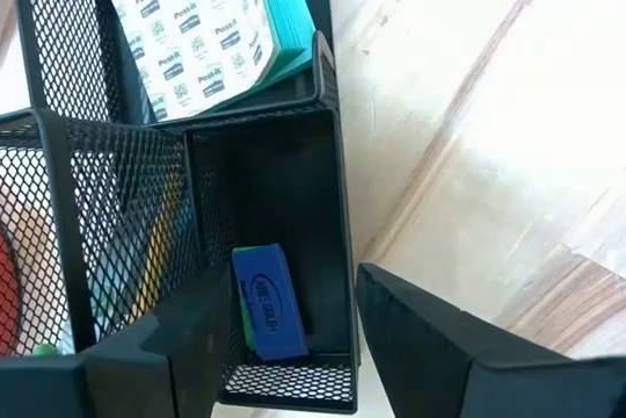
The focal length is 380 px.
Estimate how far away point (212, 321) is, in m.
0.082
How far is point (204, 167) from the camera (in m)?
0.149
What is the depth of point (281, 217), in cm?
16.3
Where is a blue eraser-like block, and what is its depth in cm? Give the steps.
Location: (270, 303)
Endpoints: (259, 246), (280, 360)
Size in the image = sqrt((280 - 259)^2 + (360 - 246)^2) = 116 px
Real size: about 5.0 cm
Distance = focal length * real size / size in the image = 380 * 5.0 / 116 = 16.4 cm
